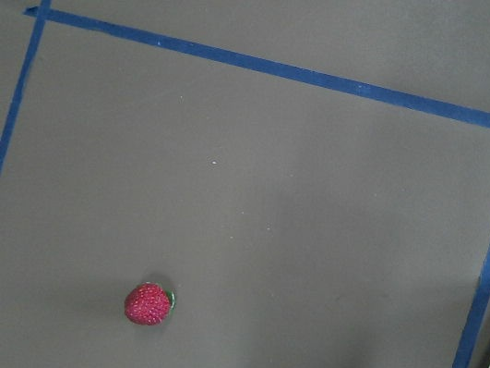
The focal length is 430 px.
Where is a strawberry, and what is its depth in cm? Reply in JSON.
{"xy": [149, 304], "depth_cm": 31.0}
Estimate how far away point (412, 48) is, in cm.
30.5
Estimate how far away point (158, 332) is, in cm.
33.3
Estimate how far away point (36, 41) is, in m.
0.36
